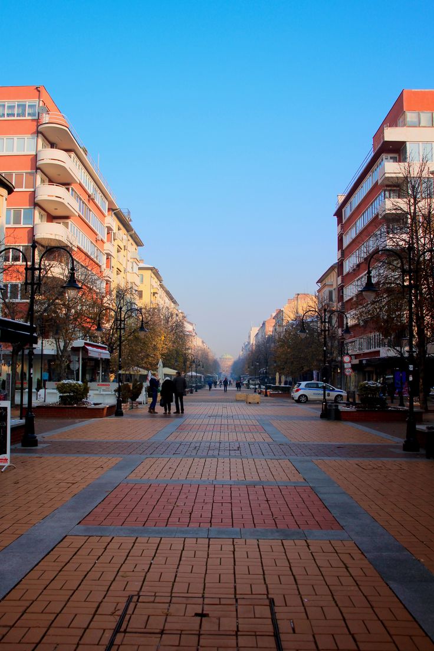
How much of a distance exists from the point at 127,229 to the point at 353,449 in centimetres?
6699

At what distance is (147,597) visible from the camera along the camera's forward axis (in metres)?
4.32

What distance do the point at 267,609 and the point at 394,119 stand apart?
51.1 meters

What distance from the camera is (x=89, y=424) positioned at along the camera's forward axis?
19062 millimetres

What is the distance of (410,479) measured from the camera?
30.4ft

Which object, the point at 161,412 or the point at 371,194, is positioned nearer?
the point at 161,412

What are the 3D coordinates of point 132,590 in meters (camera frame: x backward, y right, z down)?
(-4.45, -0.66, 2.09)

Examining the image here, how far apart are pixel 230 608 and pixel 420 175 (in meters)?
25.6

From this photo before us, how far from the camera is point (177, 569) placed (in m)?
4.91

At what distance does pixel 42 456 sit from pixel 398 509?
721 cm

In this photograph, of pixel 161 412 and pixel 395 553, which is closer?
pixel 395 553

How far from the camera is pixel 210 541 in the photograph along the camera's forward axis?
5.73 m

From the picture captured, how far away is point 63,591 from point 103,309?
31.1 m

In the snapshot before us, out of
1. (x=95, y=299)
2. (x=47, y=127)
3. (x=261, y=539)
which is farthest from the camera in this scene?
(x=47, y=127)

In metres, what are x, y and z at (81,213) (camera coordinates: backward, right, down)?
(-50.81, -12.27, -10.14)

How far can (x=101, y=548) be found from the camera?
5477mm

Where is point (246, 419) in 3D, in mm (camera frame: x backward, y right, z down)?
(-21500, 1115, 3594)

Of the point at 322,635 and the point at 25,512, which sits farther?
the point at 25,512

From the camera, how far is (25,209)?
4478cm

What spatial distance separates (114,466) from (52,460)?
4.84ft

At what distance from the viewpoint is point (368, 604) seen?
13.9ft

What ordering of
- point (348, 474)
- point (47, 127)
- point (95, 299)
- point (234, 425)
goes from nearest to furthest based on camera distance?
point (348, 474), point (234, 425), point (95, 299), point (47, 127)

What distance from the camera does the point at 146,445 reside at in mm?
13188
